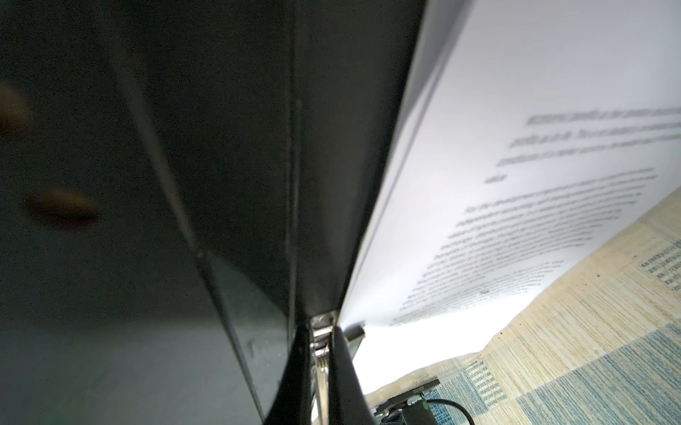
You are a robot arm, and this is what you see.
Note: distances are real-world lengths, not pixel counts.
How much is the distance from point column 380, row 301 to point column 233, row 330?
Approximately 5.9 centimetres.
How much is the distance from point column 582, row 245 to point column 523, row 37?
Approximately 17.5 centimetres.
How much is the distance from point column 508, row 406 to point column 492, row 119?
Approximately 90.6 centimetres.
